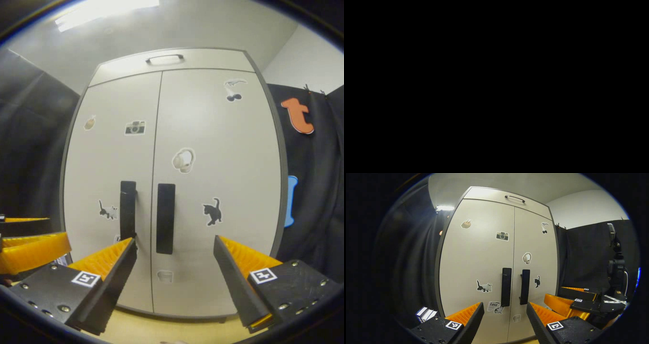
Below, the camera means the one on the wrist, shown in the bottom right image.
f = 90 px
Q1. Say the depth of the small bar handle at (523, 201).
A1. Roughly 38.0 centimeters.

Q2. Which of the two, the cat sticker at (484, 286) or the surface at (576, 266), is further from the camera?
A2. The surface at (576, 266).

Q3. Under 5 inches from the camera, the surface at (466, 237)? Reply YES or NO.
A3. NO.

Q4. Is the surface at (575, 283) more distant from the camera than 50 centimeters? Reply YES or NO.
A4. YES.

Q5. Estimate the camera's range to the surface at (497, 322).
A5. Roughly 26.5 centimeters.

